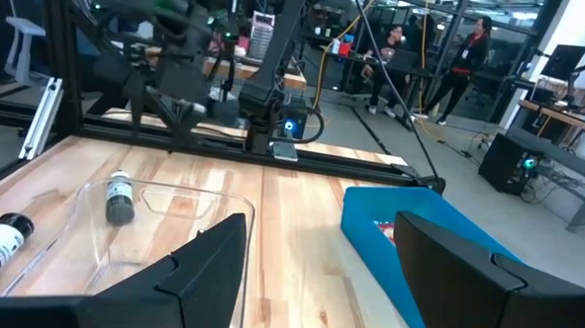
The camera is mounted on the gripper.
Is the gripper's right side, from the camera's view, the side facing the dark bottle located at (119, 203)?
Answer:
no
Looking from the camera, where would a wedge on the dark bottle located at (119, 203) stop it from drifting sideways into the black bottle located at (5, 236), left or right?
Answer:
left
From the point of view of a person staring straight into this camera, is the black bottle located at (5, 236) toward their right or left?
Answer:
right
